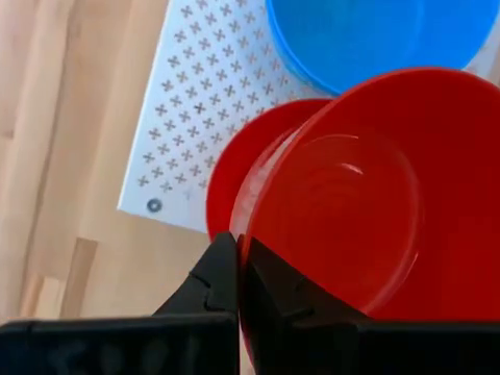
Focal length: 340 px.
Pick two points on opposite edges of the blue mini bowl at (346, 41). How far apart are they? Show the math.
True size ≈ 10.4 cm
Edge pixels: (277, 47), (480, 47)
Apparent size = 480 - 277 = 203 px
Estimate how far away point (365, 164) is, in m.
0.145
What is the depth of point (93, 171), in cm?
35.6
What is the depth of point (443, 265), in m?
0.144
